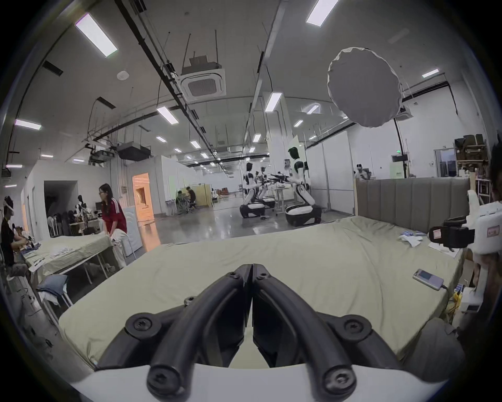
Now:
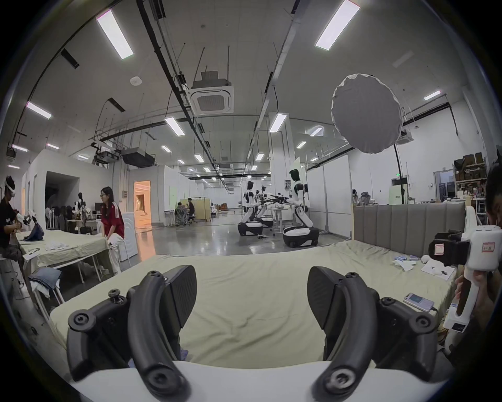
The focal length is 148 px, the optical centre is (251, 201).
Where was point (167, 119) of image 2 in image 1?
[159, 109]
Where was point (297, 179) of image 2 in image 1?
[297, 157]
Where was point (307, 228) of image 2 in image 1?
[310, 206]
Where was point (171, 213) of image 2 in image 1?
[172, 203]
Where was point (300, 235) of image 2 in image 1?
[302, 214]
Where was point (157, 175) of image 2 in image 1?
[155, 167]
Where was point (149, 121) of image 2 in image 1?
[141, 113]
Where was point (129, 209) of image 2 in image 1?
[130, 203]
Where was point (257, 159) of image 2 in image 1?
[254, 141]
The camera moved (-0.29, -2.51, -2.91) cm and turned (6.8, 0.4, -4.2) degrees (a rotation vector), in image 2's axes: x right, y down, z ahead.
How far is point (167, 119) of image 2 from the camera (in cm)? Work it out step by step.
Match in image 1: (159, 109)
Lens distortion: too large to triangulate
Depth ≈ 338.9 cm
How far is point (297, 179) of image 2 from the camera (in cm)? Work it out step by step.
Match in image 1: (297, 157)
Lens distortion: small
Corrected for the turn = (297, 157) rotated by (-6.8, -0.4, 4.2) degrees = (297, 179)
Parallax in x = 297 - 297 = 0 px, too small to triangulate
Depth ≈ 291.2 cm
